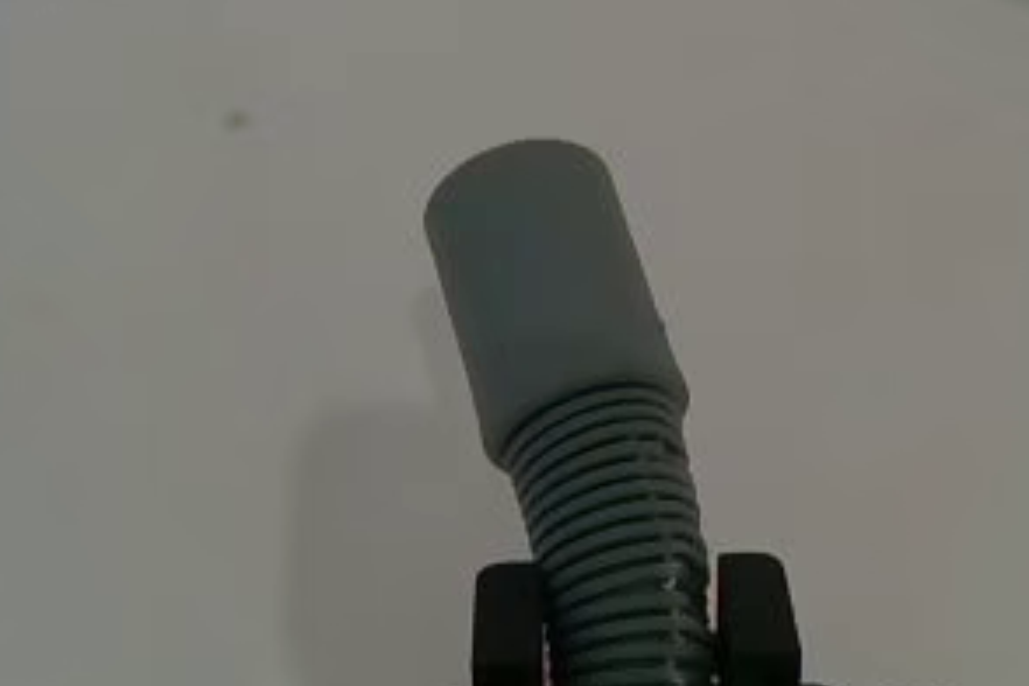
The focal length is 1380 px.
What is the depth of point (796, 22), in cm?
37.1
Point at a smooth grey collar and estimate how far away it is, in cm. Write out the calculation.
Position in the image: (547, 292)
Edge pixels: (452, 318), (641, 266)
Size in the image = √((641 - 452)² + (318 - 266)²) = 196 px
True size ≈ 2.6 cm
Distance from the camera = focal length × true size / size in the image = 1380 × 2.6 / 196 = 18.3 cm
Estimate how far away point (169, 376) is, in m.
0.291
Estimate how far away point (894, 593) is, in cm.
28.6
